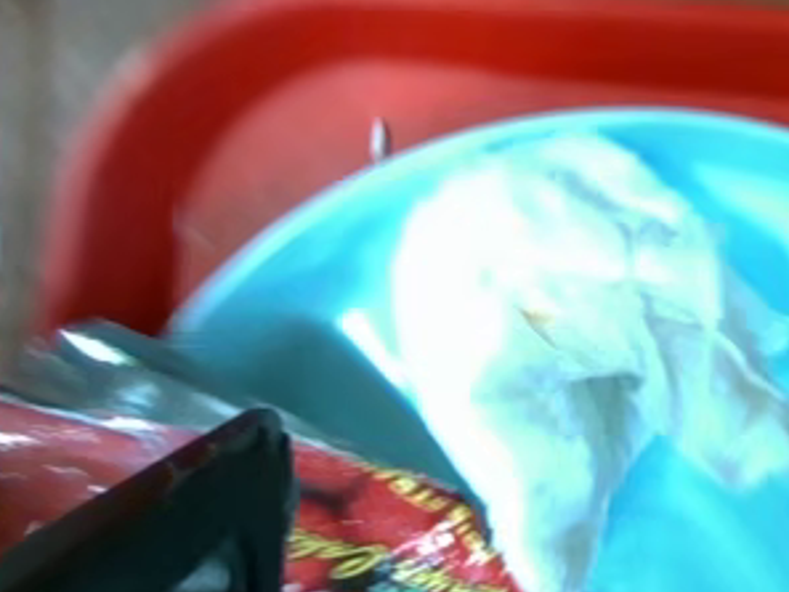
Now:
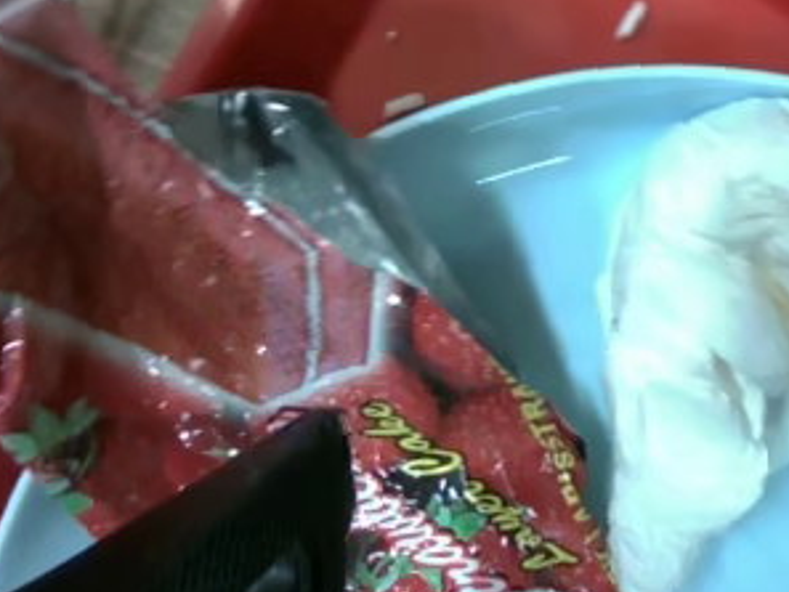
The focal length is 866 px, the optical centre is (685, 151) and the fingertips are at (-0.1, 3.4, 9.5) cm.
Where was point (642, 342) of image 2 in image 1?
[441, 393]
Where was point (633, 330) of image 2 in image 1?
[431, 385]
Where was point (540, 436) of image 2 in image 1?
[421, 504]
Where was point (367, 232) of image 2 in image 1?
[193, 401]
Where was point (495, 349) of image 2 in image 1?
[346, 447]
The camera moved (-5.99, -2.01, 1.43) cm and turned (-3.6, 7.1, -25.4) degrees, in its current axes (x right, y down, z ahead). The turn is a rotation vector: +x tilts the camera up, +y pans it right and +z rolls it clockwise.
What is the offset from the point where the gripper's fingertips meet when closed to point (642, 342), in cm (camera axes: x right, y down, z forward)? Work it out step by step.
Match in image 1: (441, 393)
Lens distortion: small
Without the rotation = (441, 393) rotated by (3.6, -7.1, 25.4) degrees = (254, 191)
Shift in x = 254 − 642 = -388 px
Pixels from centre = 254 − 685 = -431 px
Depth = (focal length × move right − pixels from centre × move ahead) ÷ shift = (866 × (-5.99) − (-431) × 1.43) ÷ (-388) = (-5187.34 − (-616.33)) ÷ (-388) = -4571.01 ÷ (-388) = 11.8 cm
Right of the camera = (x − centre x) × depth ÷ focal length = (642 − 685) × 11.8 ÷ 866 = -0.6 cm
Down from the camera = (y − centre y) × depth ÷ focal length = (342 − 151) × 11.8 ÷ 866 = 2.6 cm
From the fingertips = (right, down, depth) − fingertips = (-0.6, 2.6, 11.8) − (-0.1, 3.4, 9.5) = (-0.5, -0.8, 2.3) cm
Is that point where the fingertips would close? no
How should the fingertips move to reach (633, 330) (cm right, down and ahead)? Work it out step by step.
Match in image 1: (431, 385)
Lens distortion: small
Without the rotation = (431, 385) rotated by (3.6, -7.1, 25.4) degrees = (248, 180)
Shift in x = 248 − 633 = -385 px
Pixels from centre = 248 − 685 = -437 px
Depth = (focal length × move right − pixels from centre × move ahead) ÷ shift = (866 × (-5.99) − (-437) × 1.43) ÷ (-385) = (-5187.34 − (-624.91)) ÷ (-385) = -4562.43 ÷ (-385) = 11.9 cm
Right of the camera = (x − centre x) × depth ÷ focal length = (633 − 685) × 11.9 ÷ 866 = -0.7 cm
Down from the camera = (y − centre y) × depth ÷ focal length = (330 − 151) × 11.9 ÷ 866 = 2.5 cm
From the fingertips = (right, down, depth) − fingertips = (-0.7, 2.5, 11.9) − (-0.1, 3.4, 9.5) = (-0.6, -0.9, 2.4) cm
Is that point where the fingertips would close? no
